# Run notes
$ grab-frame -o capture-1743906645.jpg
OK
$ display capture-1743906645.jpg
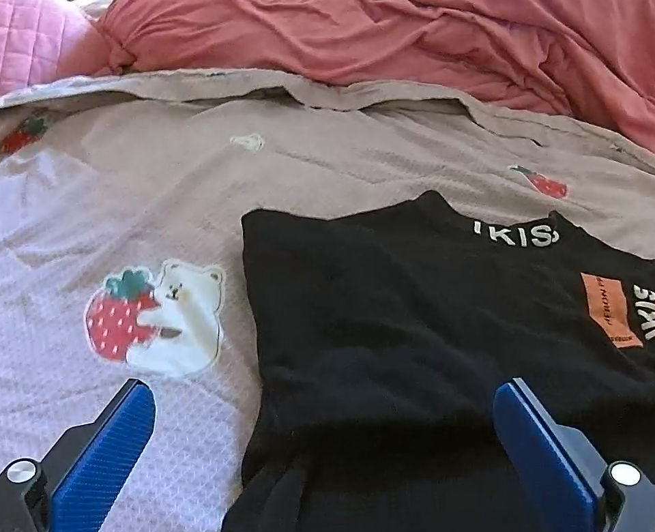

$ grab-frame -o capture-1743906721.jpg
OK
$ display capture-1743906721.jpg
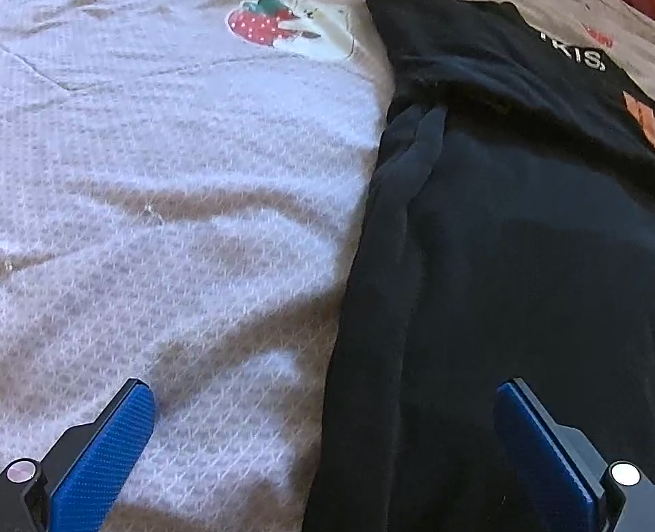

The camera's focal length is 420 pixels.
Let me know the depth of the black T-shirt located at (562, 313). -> 147 millimeters
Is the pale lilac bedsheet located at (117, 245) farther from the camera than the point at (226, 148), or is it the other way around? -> The point at (226, 148)
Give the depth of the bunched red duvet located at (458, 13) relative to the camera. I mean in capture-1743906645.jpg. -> 486 millimeters
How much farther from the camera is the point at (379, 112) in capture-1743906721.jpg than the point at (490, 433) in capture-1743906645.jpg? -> 41 millimeters
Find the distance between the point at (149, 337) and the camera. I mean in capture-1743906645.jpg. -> 215 millimeters
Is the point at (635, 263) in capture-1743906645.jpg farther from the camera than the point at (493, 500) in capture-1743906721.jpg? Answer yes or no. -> Yes
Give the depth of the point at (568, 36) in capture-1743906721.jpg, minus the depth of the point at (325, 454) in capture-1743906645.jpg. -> 192 millimeters
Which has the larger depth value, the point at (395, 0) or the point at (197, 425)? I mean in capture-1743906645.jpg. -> The point at (395, 0)
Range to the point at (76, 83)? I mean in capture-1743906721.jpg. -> 184 millimeters
